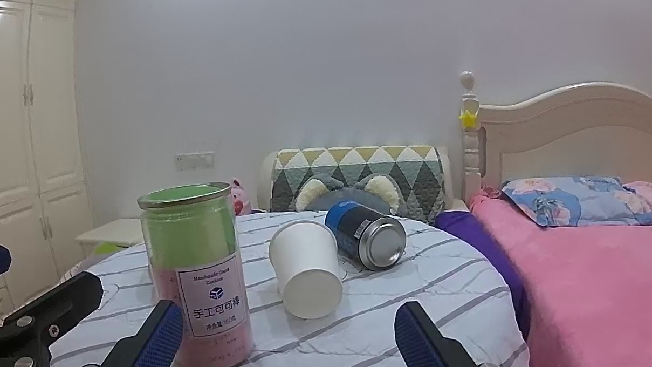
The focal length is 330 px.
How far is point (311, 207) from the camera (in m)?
1.126
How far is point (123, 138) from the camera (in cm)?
173.7
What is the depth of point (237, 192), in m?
1.150
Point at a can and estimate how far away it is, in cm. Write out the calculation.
Pixel: (372, 237)
Endpoints: (354, 259), (374, 210)
Size in pixels = √((374 - 354)² + (259 - 210)²) = 53 px
Physical size ≈ 6.0 cm
Distance = focal length × physical size / size in pixels = 330 × 6.0 / 53 = 37.4 cm
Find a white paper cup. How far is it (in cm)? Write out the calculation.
Pixel: (303, 250)
Endpoints: (276, 273), (338, 265)
Size in pixels = √((338 - 276)² + (273 - 265)²) = 63 px
Physical size ≈ 5.5 cm
Distance = focal length × physical size / size in pixels = 330 × 5.5 / 63 = 28.8 cm
